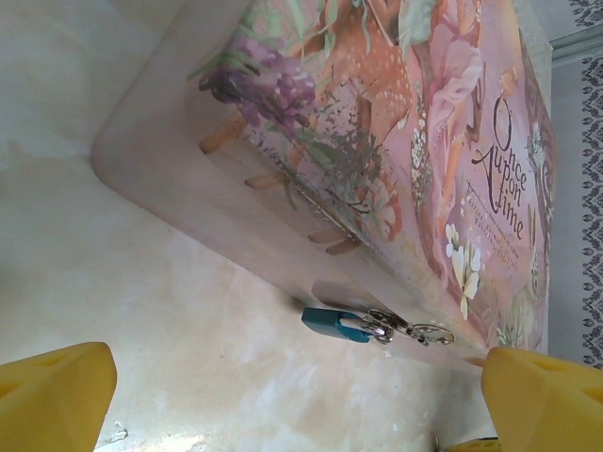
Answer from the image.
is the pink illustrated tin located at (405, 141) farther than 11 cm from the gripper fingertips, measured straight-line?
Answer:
No
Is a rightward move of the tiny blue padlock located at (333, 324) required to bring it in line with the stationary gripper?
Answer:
No
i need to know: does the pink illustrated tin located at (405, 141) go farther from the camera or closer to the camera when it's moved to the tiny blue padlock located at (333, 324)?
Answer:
Farther
